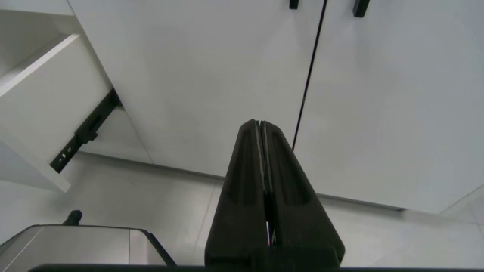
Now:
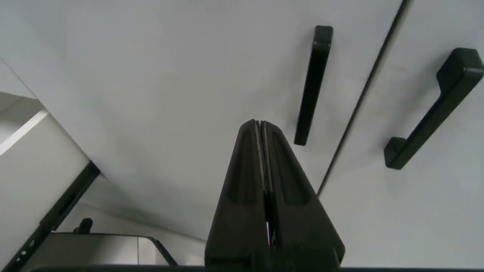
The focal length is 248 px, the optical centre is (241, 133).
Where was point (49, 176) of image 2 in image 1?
[80, 94]
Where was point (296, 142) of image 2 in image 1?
[289, 5]
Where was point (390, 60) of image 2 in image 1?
out of view
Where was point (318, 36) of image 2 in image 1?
out of view
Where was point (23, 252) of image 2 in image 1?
[63, 156]
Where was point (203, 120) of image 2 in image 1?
[217, 11]
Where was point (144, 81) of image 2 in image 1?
out of view
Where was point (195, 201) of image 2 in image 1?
[204, 121]
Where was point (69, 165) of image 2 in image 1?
[95, 90]
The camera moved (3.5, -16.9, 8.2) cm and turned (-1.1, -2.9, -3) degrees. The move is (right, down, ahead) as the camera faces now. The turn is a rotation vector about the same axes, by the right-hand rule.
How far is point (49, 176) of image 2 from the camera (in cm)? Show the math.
In image 1: (80, 94)
Lens distortion: small
Without the rotation = (80, 94) rotated by (1.1, 2.9, 3) degrees = (99, 83)
Disparity in y = 83 - 176 = -93 px
Pixels from centre = 83 - 133 = -50 px
Depth = (focal length × move down - pixels from centre × move ahead) / disparity = (248 × (-16.9) - (-50) × 8.2) / (-93) = (-4191.2 - (-410)) / (-93) = -3781.2 / (-93) = 40.7 cm
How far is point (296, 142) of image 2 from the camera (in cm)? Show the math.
In image 1: (289, 5)
Lens distortion: small
Without the rotation = (289, 5) rotated by (1.1, 2.9, 3) degrees = (310, 0)
Disparity in y = 0 - 142 = -142 px
Pixels from centre = 0 - 133 = -133 px
Depth = (focal length × move down - pixels from centre × move ahead) / disparity = (248 × (-16.9) - (-133) × 8.2) / (-142) = (-4191.2 - (-1090.6)) / (-142) = -3100.6 / (-142) = 21.8 cm
